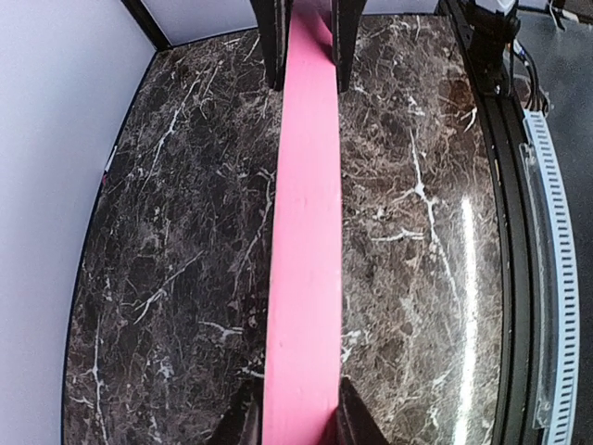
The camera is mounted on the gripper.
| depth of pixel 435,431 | 30cm. |
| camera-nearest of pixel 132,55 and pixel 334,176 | Pixel 334,176. |
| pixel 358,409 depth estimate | 7cm. |
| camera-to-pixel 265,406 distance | 7cm. |
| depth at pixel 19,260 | 41cm. |
